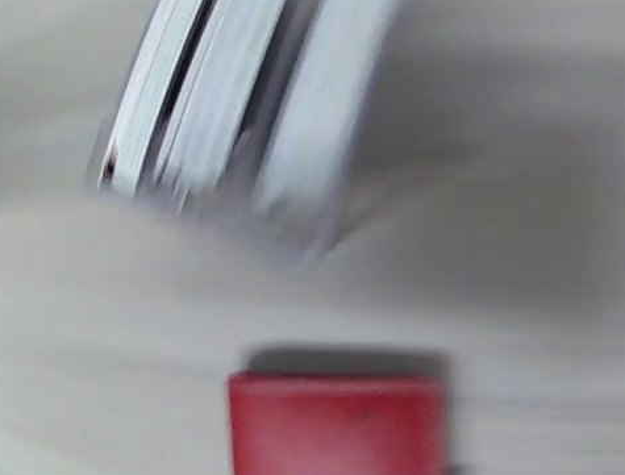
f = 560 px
Q: Depth reading at the point at x=82, y=196? [cm]
A: 23.9 centimetres.
Q: Estimate how far from the lens the point at x=566, y=166 is. [cm]
A: 16.9 centimetres.
Q: For this image, determine the depth of the point at x=232, y=59. [cm]
A: 13.7 centimetres.
Q: Estimate the camera's range to the point at x=325, y=37. [cm]
A: 11.3 centimetres.
Q: What depth would a depth sensor at the camera report for the point at x=467, y=416? [cm]
A: 17.3 centimetres.
